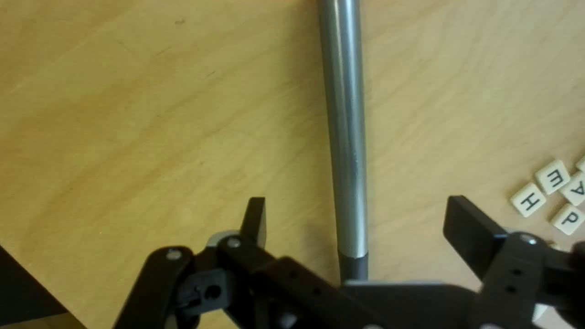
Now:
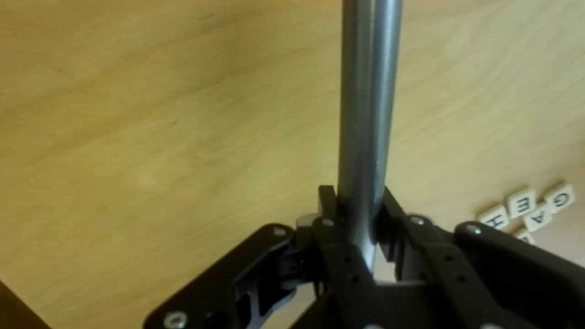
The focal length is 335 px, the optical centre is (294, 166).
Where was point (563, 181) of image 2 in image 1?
out of view
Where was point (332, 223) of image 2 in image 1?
on the gripper
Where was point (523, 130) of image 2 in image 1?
[525, 104]
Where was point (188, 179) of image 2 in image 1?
[222, 210]
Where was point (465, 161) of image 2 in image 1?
[476, 146]
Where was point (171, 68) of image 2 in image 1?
[191, 119]
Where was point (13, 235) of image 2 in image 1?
[92, 283]
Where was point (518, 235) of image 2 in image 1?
[564, 212]
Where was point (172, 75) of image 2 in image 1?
[193, 124]
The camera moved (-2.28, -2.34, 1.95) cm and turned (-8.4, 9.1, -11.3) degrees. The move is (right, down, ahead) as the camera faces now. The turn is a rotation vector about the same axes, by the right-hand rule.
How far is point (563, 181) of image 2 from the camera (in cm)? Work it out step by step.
Match in image 1: out of view, so can't triangulate
Depth by eye ≈ 23.8 cm
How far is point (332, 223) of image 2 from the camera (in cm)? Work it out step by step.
Match in image 1: it moves with the camera, so can't triangulate
Depth by eye ≈ 12.6 cm
